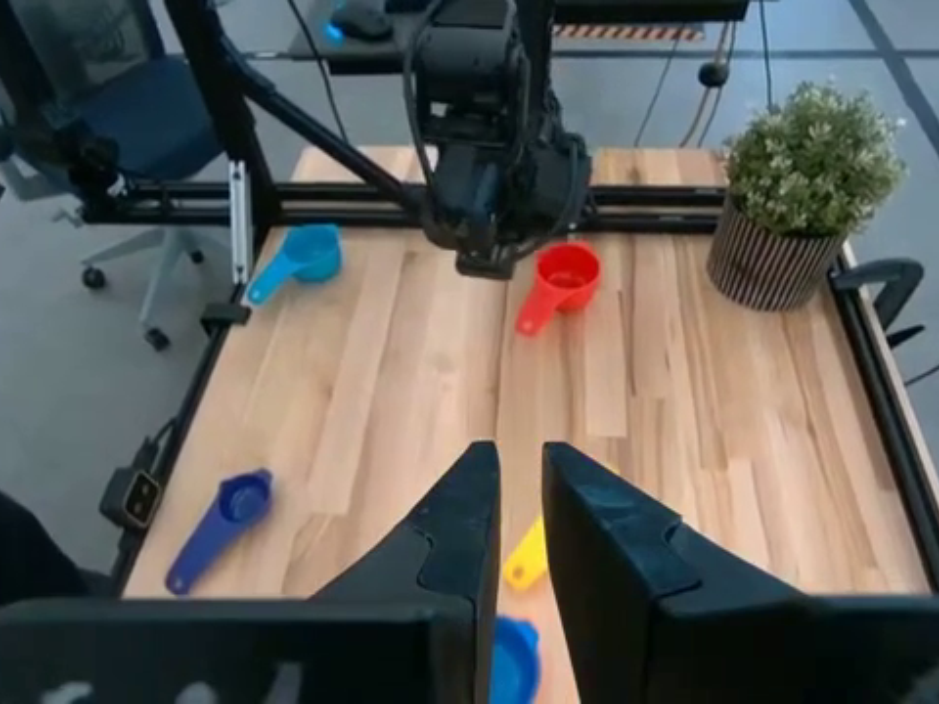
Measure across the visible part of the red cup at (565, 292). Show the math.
Real span ≈ 6.9 cm
Edges: (535, 282), (589, 300)
Apparent span = √((589 - 535)² + (300 - 282)²) = 57 px
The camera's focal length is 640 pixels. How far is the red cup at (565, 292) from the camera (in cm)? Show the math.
Distance = focal length · real span / apparent span = 640 · 6.9 / 57 = 77.5 cm
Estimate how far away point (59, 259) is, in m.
2.11
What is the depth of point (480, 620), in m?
0.06
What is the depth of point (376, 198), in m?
0.89
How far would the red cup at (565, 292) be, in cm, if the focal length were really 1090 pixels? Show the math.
Distance = focal length · real span / apparent span = 1090 · 6.9 / 57 = 131.9 cm
